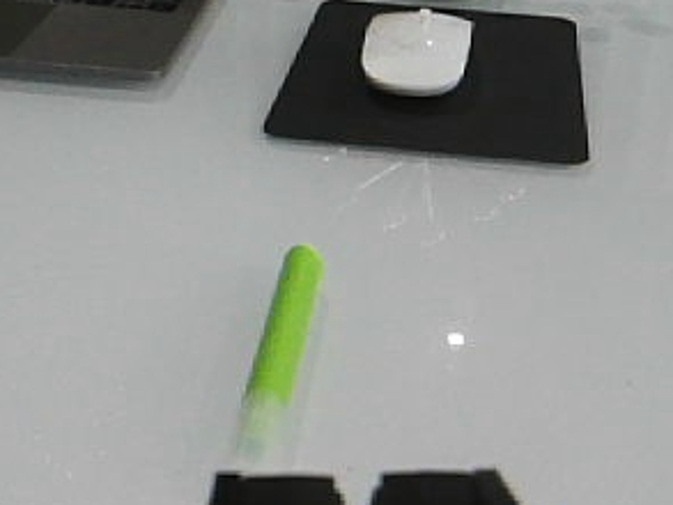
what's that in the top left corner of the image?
It looks like the corner of a grey laptop.
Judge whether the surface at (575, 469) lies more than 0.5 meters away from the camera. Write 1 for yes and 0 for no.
0
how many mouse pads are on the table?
There is one mouse pad.
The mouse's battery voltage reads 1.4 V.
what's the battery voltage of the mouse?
1.4 V
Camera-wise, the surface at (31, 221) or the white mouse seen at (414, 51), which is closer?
The surface at (31, 221)
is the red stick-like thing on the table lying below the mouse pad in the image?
It's green, not red, but yes.
